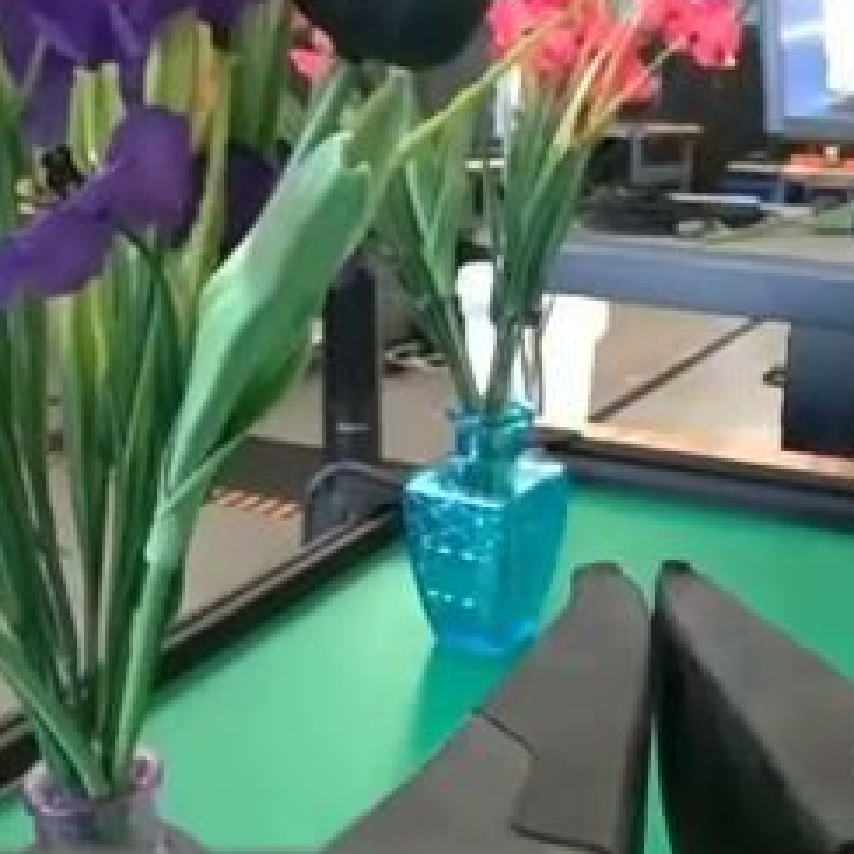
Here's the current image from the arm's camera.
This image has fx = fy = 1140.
- 0.04 metres: is the turquoise vase near x=488, y=498 wider than that?
- Yes
- Report the longest visible dimension of the turquoise vase near x=488, y=498. Use m.
- 0.124 metres
- Give me the depth of the turquoise vase near x=488, y=498. Use m.
- 0.560 metres
